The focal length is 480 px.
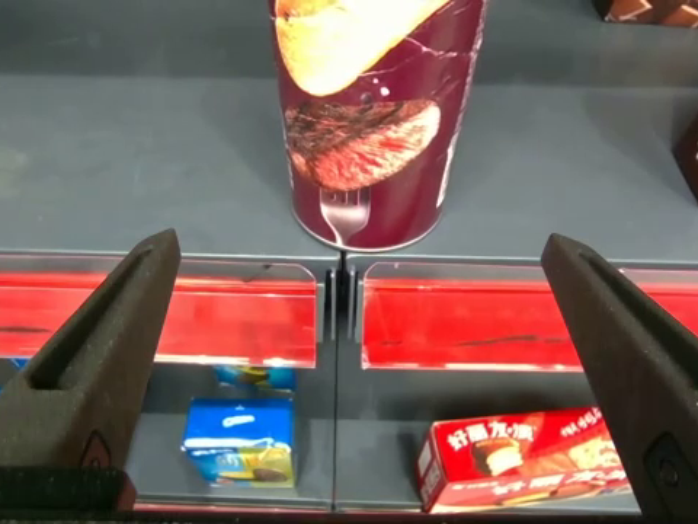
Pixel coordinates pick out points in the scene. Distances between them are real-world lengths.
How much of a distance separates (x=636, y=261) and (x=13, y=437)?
209 millimetres

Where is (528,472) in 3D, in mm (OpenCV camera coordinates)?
(159, 187, 427)

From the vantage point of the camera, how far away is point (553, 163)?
232mm

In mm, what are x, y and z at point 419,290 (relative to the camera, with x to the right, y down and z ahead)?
(27, 11, 188)

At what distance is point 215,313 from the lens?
0.635 ft

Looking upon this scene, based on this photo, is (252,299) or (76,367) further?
(252,299)

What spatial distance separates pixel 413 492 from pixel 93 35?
509 mm

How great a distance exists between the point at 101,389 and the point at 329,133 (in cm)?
10.8

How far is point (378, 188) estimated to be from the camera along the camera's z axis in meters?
0.17

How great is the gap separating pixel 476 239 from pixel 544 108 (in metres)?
0.11

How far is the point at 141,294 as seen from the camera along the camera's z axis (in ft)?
0.31

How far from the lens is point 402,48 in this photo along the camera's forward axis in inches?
5.18

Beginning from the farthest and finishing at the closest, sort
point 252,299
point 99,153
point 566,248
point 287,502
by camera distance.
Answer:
point 287,502
point 99,153
point 252,299
point 566,248

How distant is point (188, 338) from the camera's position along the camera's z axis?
7.83 inches

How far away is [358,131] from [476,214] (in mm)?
79

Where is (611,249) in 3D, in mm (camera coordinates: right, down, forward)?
(107, -5, 198)

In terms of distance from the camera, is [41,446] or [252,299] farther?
[252,299]

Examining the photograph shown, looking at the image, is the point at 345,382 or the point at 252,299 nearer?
the point at 252,299

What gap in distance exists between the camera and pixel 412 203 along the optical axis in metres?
0.18

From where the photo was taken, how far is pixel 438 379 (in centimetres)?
59.1

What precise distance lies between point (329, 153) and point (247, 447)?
1.106ft

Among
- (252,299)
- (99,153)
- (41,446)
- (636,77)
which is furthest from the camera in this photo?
(636,77)

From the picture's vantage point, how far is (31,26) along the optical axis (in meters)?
0.31
